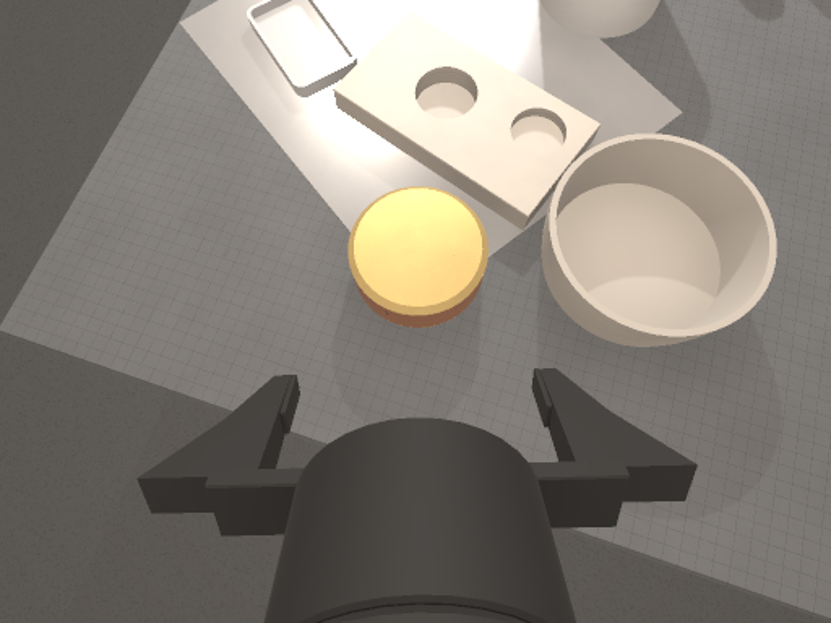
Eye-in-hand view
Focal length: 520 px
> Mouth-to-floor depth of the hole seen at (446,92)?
1.6 cm
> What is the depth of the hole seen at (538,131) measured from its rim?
0.9 cm
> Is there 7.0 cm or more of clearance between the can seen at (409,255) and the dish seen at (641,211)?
nope
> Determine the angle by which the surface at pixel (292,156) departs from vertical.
88 deg
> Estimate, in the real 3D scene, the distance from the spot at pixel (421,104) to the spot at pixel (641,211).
17.2 cm
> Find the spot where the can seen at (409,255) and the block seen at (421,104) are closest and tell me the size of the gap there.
2.1 cm
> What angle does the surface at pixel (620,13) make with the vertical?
1 deg
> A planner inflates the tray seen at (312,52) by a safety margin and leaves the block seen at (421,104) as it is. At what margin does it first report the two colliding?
1.0 cm
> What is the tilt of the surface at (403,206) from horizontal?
0 deg
